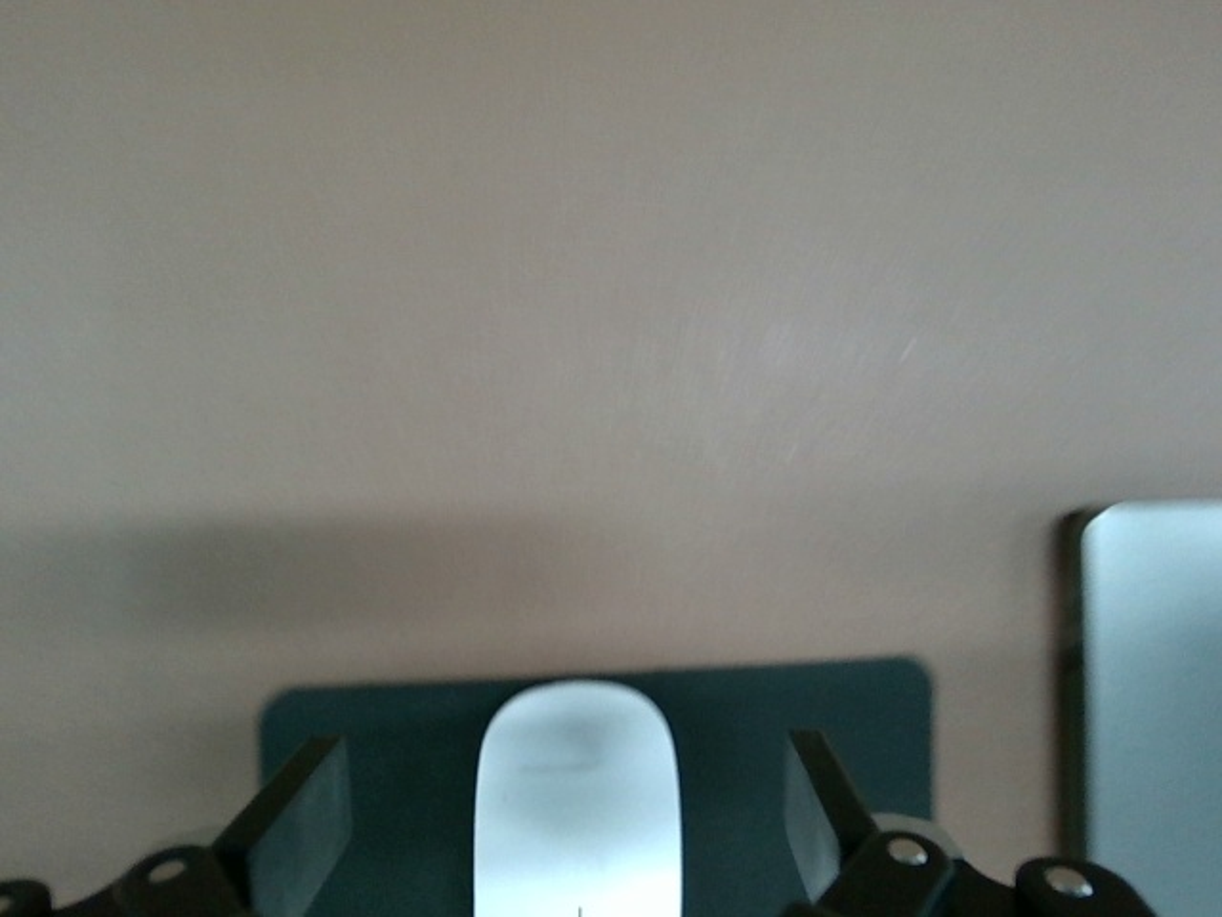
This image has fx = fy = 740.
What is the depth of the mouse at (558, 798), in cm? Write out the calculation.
Physical span ≈ 5.6 cm
Edges: (476, 798), (678, 798)
Span in the image = 678 - 476 = 202 px
Depth = focal length × physical span / span in the image = 740 × 5.6 / 202 = 20.5 cm
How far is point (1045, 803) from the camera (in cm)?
24.3
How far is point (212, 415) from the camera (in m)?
0.208
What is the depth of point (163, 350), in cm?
20.6
